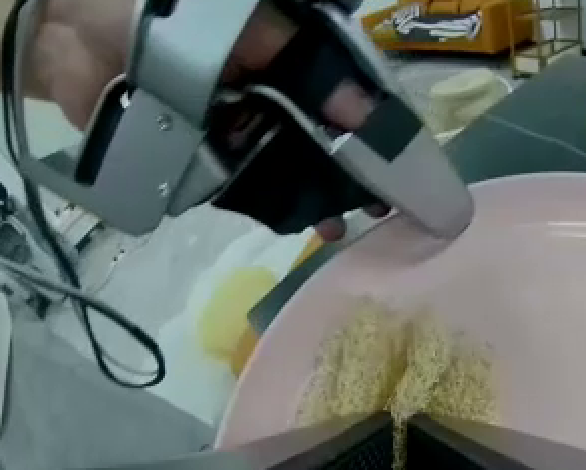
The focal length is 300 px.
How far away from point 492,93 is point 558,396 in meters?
0.95

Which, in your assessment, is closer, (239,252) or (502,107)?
(502,107)

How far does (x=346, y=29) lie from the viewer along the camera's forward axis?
0.08m

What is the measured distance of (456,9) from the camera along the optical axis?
2.08 m

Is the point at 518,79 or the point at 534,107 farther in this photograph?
the point at 518,79

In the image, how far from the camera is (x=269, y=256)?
3.904ft

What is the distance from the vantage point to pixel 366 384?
0.11 meters

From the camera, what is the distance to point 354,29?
3.21 inches

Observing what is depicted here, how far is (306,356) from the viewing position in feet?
0.44

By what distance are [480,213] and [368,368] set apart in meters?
0.08

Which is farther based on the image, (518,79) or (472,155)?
(518,79)

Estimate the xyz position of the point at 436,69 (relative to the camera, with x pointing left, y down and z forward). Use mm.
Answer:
(-1119, -1474, 2260)

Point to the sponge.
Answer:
(400, 368)

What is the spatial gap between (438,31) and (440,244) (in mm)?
2775

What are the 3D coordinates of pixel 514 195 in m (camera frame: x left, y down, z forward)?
(-0.095, -0.020, 0.109)

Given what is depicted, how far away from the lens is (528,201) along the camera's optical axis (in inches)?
4.19

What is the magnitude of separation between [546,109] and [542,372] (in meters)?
0.23

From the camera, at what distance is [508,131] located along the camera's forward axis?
0.645 ft
